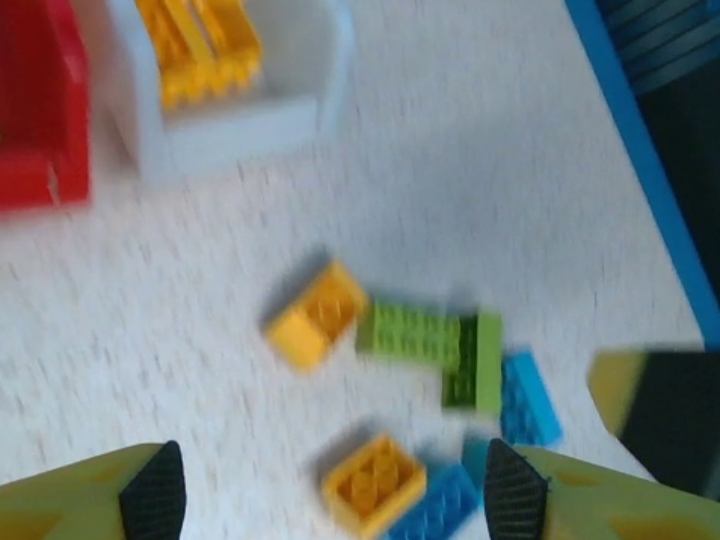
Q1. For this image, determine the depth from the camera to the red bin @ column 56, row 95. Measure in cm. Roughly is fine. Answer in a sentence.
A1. From the lens, the red bin @ column 56, row 95 is about 23 cm away.

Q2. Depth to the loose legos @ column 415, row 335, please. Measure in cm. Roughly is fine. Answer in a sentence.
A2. The range from the camera to the loose legos @ column 415, row 335 is 35 cm.

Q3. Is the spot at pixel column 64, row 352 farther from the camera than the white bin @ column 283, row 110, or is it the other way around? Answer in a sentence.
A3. Given the spot at pixel column 64, row 352 and the white bin @ column 283, row 110, the farther one from the lens is the white bin @ column 283, row 110.

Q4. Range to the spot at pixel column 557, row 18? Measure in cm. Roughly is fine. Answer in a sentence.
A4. The range from the camera to the spot at pixel column 557, row 18 is 55 cm.

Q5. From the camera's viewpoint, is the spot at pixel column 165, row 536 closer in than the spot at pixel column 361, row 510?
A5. Yes.

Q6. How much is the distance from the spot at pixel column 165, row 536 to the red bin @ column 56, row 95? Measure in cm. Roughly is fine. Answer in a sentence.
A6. Between the spot at pixel column 165, row 536 and the red bin @ column 56, row 95, the distance is 20 cm.

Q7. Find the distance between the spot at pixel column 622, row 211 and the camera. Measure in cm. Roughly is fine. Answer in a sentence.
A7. The distance between the lens and the spot at pixel column 622, row 211 is 54 cm.

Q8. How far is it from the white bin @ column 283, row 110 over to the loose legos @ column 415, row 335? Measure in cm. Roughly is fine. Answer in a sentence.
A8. The white bin @ column 283, row 110 and the loose legos @ column 415, row 335 sit about 15 cm from each other.

